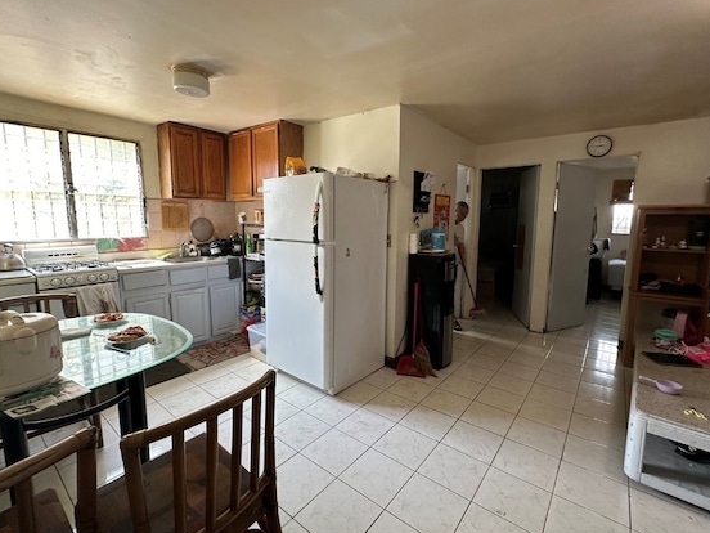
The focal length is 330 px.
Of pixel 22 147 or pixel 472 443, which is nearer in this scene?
pixel 472 443

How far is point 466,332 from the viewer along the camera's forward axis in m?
4.11

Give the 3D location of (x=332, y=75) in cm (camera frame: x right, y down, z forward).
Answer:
(-15, -132, 225)

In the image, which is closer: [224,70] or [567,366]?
[224,70]

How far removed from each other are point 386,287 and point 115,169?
3126 mm

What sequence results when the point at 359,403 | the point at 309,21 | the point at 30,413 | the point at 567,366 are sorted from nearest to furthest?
the point at 30,413 < the point at 309,21 < the point at 359,403 < the point at 567,366

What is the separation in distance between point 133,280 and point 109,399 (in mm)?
1912

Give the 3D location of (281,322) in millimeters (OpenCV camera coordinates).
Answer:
(-637, 479, 2876)

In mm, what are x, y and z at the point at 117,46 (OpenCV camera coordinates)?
(-1397, -1295, 1934)

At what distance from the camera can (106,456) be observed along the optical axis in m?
2.01

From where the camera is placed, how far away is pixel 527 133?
3.64 metres

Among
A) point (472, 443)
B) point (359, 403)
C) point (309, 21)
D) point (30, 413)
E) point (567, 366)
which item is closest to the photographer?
point (30, 413)

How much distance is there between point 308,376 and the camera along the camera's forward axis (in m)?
2.73

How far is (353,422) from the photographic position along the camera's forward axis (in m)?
2.33

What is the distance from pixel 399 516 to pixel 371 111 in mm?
2958

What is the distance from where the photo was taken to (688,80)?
2.21 metres

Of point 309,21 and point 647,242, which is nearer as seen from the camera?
point 309,21

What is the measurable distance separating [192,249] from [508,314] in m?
4.39

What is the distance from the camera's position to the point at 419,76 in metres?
2.25

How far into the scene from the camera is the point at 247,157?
3785 mm

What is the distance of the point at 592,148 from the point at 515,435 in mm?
3108

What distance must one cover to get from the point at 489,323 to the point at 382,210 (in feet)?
8.26

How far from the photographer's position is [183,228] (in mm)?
4032
